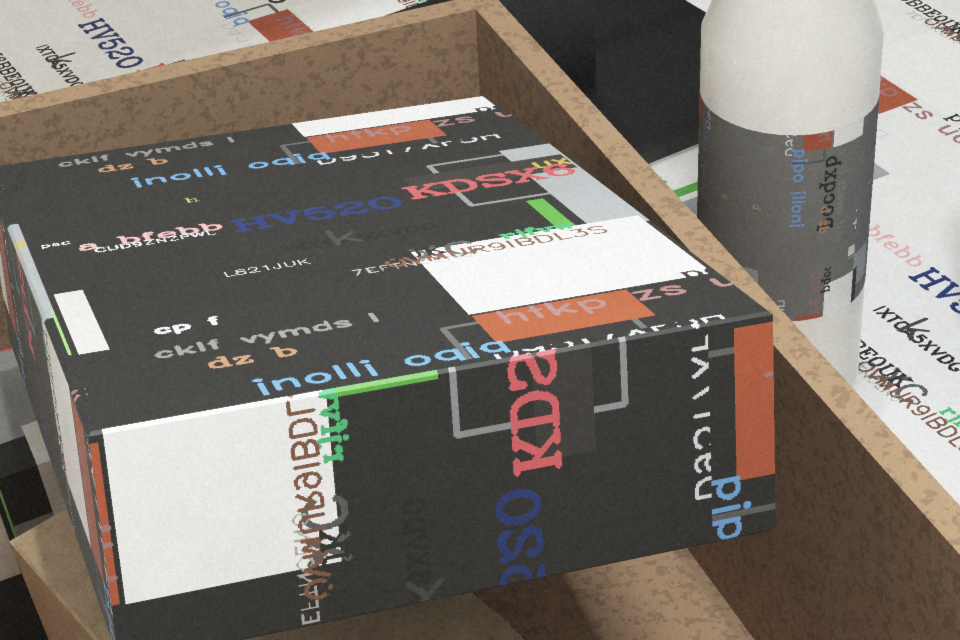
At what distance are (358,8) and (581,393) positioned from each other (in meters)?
0.58

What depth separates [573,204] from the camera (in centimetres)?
59.1

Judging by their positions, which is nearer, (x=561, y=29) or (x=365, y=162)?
(x=365, y=162)

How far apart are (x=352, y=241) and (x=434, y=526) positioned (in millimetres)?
103

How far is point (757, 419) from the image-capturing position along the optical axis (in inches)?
20.35

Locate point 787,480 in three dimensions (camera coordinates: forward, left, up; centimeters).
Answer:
(62.8, -8.8, -4.6)

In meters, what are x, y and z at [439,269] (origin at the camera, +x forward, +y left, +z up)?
(0.549, 0.010, 0.013)

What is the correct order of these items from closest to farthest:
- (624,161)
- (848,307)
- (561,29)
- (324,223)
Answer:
(324,223) → (624,161) → (848,307) → (561,29)

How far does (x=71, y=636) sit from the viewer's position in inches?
23.96

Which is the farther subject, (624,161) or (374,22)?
(374,22)

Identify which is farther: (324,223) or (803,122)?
(803,122)

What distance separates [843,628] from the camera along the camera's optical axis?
61.8cm

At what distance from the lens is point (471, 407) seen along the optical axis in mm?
493

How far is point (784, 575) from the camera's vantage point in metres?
0.65

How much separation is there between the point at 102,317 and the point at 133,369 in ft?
0.12

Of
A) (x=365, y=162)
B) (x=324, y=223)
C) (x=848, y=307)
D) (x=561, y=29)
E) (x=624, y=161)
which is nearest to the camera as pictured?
(x=324, y=223)

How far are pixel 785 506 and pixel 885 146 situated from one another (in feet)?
1.08

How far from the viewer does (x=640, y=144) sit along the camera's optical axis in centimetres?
91.8

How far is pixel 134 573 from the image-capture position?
48.0 cm

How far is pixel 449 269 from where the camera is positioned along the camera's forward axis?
0.55m

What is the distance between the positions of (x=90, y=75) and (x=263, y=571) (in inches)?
21.96

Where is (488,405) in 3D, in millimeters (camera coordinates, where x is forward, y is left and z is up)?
(494, -2, -19)

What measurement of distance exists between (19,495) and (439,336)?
196 mm
